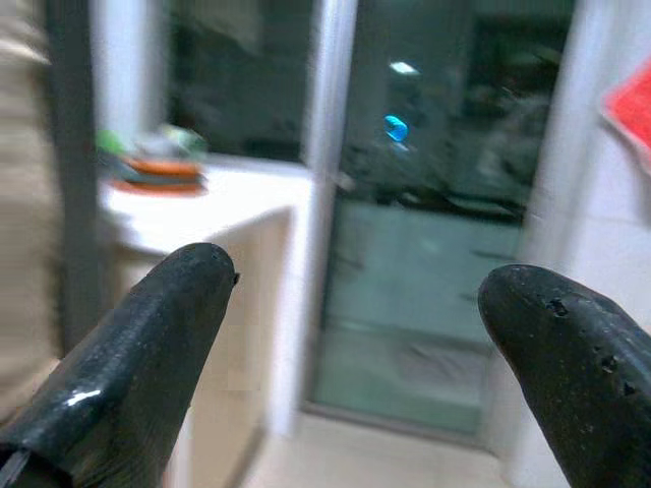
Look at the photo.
Of the spot at (40,170) and the spot at (521,290), the shallower in depth is the spot at (521,290).
The camera sees the spot at (336,145) at a depth of 112.0 centimetres.
In this image, the depth of the spot at (627,20) is roughly 88.9 centimetres.
